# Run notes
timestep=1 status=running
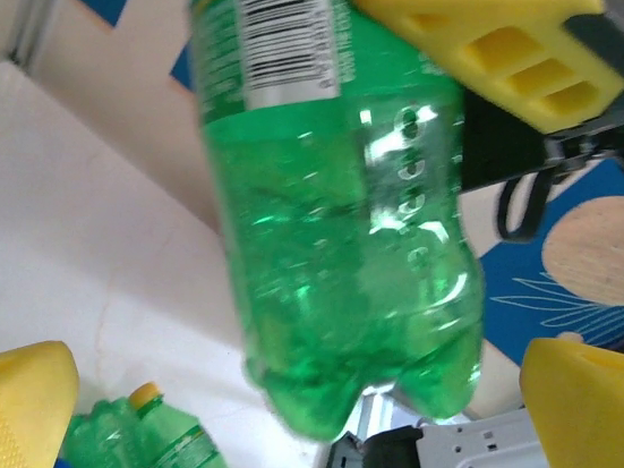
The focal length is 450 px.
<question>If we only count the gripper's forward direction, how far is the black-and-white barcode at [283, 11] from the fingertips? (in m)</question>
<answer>Approximately 0.015 m</answer>
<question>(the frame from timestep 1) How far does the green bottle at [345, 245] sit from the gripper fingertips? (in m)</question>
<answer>Approximately 0.029 m</answer>
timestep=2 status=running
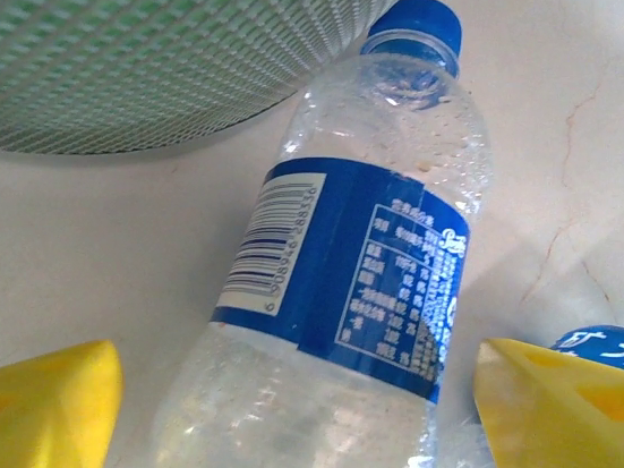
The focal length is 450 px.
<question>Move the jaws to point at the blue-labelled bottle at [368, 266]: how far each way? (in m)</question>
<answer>Right: 0.014 m, up: 0.021 m</answer>
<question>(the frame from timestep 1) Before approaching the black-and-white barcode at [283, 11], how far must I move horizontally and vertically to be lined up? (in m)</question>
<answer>Left: 0.003 m, up: 0.068 m</answer>
